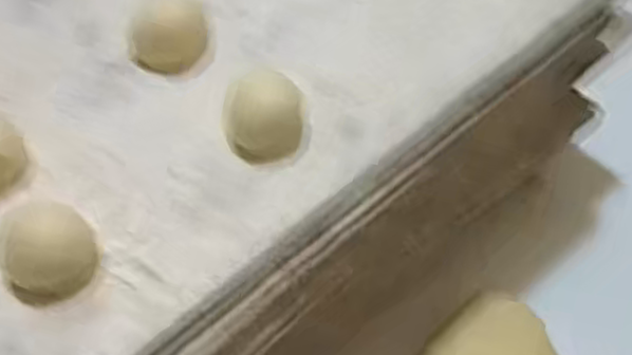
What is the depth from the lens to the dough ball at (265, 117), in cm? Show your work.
Opposite edges: (264, 69), (264, 166)
Actual size across the line of sight ≈ 5.5 cm
Apparent size = 166 - 69 = 97 px
Focal length ≈ 800 px
Depth = focal length * actual size / apparent size = 800 * 5.5 / 97 = 45.4 cm
